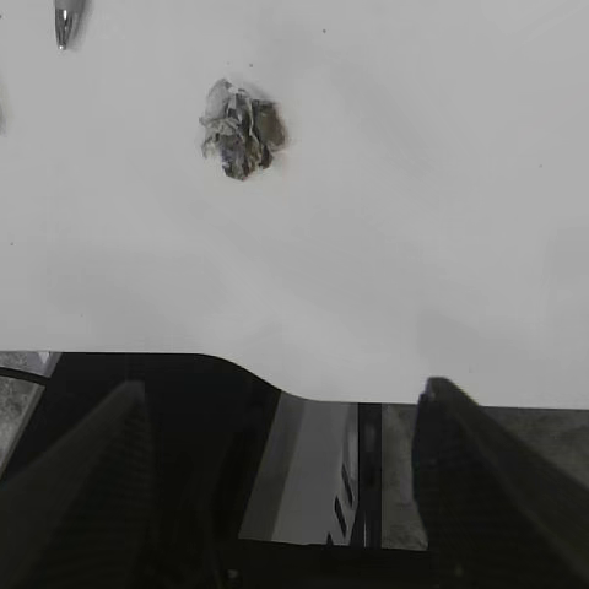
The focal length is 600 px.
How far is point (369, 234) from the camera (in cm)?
27.3
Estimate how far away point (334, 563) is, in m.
0.308
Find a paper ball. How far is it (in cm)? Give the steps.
Location: (242, 129)
Opposite edges: (221, 168), (259, 93)
Apparent size = sqrt((259 - 221)**2 + (168 - 93)**2) = 84 px
Real size ~ 3.7 cm
Depth = focal length * real size / apparent size = 600 * 3.7 / 84 = 26.4 cm
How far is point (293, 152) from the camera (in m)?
0.268
